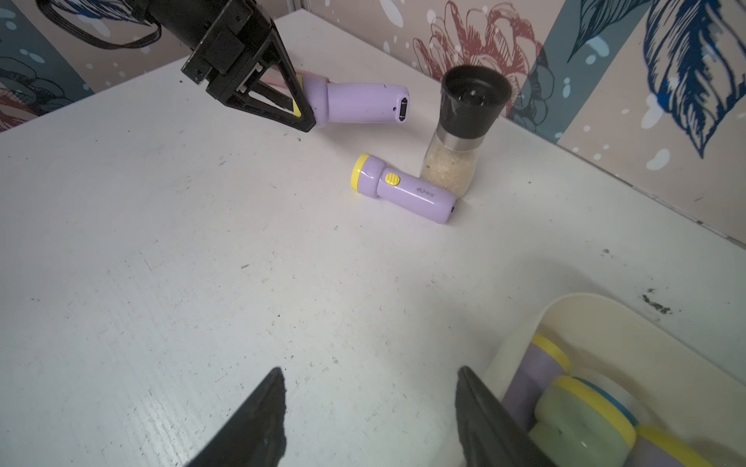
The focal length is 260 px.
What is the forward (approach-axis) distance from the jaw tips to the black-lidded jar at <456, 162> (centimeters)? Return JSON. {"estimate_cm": 22.3}
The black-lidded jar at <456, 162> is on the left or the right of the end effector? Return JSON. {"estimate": "right"}
